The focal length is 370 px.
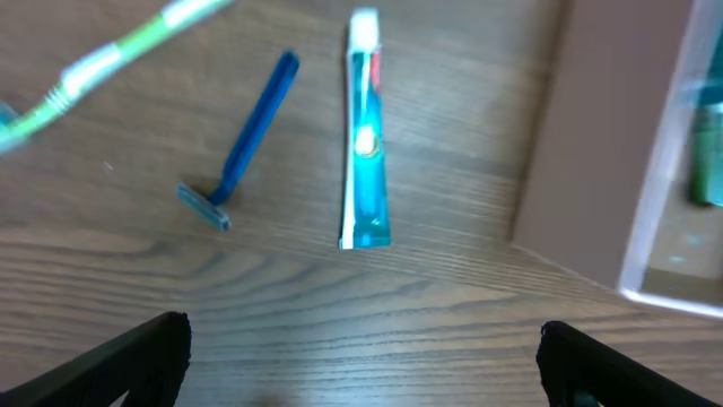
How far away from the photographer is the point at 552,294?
0.889ft

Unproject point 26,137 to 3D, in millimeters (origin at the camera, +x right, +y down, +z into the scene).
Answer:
(-201, -40, 217)

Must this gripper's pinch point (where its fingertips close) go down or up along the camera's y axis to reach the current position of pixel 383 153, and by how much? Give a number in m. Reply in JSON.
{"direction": "up", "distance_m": 0.066}

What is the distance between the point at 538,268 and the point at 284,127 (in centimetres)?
20.5

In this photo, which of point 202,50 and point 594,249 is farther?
point 202,50

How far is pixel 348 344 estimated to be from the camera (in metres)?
0.26

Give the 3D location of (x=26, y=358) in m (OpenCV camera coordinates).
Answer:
(-0.216, 0.099, 0.234)

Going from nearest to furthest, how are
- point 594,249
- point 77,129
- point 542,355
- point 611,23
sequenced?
point 542,355
point 594,249
point 611,23
point 77,129

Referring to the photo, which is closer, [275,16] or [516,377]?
[275,16]

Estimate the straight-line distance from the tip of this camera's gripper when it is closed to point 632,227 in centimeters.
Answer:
13.8

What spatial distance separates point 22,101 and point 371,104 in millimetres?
207

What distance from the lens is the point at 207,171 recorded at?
0.23 meters

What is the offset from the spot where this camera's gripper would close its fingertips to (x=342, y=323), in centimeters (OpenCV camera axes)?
(-1.3, 4.9, 16.0)

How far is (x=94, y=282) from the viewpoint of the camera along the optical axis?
233 mm

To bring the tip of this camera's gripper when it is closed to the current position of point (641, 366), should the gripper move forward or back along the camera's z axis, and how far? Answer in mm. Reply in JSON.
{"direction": "back", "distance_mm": 27}

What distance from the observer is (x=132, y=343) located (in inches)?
2.90

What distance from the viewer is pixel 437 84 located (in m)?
0.24

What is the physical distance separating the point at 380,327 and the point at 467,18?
217mm

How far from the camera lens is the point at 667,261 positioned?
0.912ft

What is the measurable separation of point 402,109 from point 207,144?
0.418ft

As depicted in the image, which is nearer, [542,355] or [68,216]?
[542,355]

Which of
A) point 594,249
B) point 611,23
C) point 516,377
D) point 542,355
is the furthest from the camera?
point 516,377

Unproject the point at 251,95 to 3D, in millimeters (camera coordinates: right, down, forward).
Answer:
(-70, -69, 230)

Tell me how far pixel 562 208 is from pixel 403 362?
150 millimetres

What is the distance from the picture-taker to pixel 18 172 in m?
0.22

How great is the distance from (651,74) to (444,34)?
119 millimetres

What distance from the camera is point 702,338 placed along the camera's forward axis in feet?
0.96
